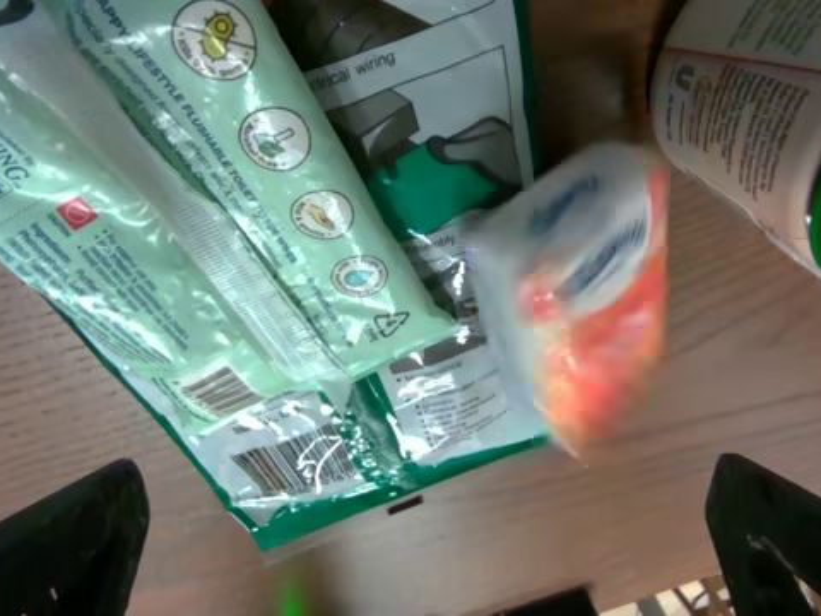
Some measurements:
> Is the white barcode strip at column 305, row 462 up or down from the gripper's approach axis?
down
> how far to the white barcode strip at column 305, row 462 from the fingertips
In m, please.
0.113
